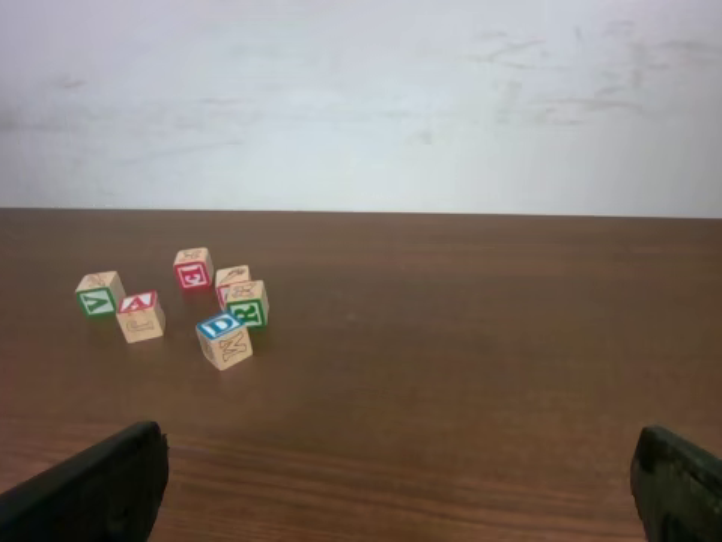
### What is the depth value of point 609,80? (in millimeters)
Looks like 511 millimeters.

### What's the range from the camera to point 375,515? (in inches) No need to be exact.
Point 375,515 sits about 11 inches away.

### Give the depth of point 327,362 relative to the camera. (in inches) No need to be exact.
About 15 inches from the camera.

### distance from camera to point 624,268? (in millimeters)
475 millimeters.

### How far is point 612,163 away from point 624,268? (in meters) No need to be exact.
Roughly 0.15 meters in a straight line.

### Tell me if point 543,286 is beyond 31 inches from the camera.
Nope.

